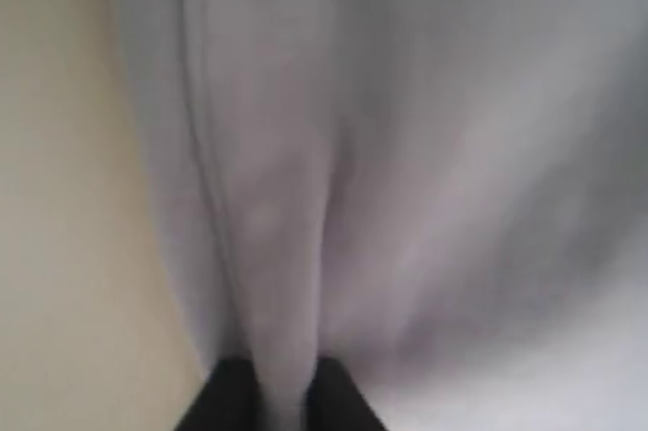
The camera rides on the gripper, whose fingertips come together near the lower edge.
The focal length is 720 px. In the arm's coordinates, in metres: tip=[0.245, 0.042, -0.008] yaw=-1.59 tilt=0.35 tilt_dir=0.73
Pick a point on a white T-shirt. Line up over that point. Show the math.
White T-shirt: pixel (277, 273)
Where the gripper would land: (283, 417)
Gap right in the picture ≈ -0.001 m
Gap up in the picture ≈ 0.025 m
Picture right, in the arm's axes = (cos(yaw), sin(yaw)) = (cos(-1.59), sin(-1.59)) = (-0.019, -1.000)
Picture up, in the arm's axes = (-sin(yaw), cos(yaw)) = (1.000, -0.019)
Move = gap right × picture right + gap up × picture up = -0.001 × (-0.019, -1.000) + 0.025 × (1.000, -0.019) = (0.025, 0.001) m
Target = tip + move = (0.245, 0.042) + (0.025, 0.001) = (0.270, 0.043) m
Distance to move = √(0.025² + 0.001²) = 0.025 m
Lined up to begin with (within 0.02 m)? 0.025 ≥ 0.02, so no
